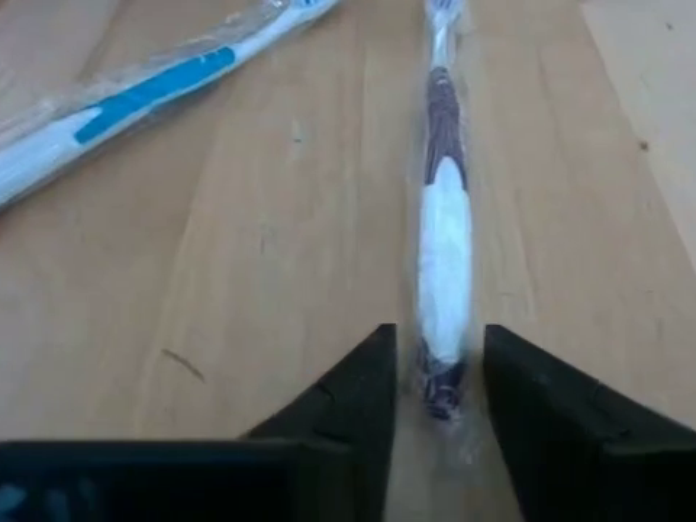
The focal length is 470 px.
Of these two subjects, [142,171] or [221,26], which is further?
[221,26]

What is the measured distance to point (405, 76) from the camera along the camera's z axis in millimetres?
165

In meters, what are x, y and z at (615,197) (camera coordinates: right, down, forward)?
(0.080, -0.019, 0.132)

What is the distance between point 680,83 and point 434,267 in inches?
5.25

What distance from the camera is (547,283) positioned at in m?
0.12

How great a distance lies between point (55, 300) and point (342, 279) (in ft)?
0.22

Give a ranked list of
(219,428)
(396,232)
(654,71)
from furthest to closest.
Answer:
(654,71) > (396,232) > (219,428)

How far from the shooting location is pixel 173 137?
0.15 metres

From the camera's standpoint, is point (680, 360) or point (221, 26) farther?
point (221, 26)

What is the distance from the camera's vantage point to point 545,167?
0.457 feet

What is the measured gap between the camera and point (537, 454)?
72mm

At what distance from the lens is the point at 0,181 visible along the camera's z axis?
0.436 ft

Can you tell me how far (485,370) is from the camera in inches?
3.93

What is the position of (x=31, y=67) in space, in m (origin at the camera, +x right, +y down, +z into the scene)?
(-0.105, -0.065, 0.167)

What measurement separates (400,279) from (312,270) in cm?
2.2

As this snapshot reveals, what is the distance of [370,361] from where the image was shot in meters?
0.08

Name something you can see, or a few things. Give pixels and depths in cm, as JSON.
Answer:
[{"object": "blue-and-white toothbrush", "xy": [99, 118], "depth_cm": 14.5}]
